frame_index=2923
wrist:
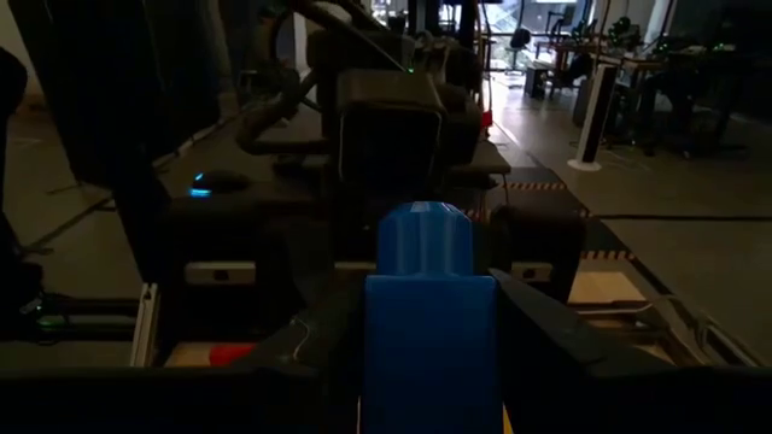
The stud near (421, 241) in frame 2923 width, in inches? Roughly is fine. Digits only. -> 1
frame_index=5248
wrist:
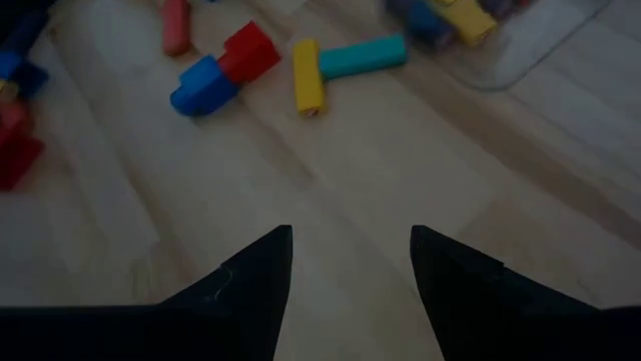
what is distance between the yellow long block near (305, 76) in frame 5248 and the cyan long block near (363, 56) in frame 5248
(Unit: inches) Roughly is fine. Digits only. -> 2
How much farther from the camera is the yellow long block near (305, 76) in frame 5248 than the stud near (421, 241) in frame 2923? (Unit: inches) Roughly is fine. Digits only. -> 8
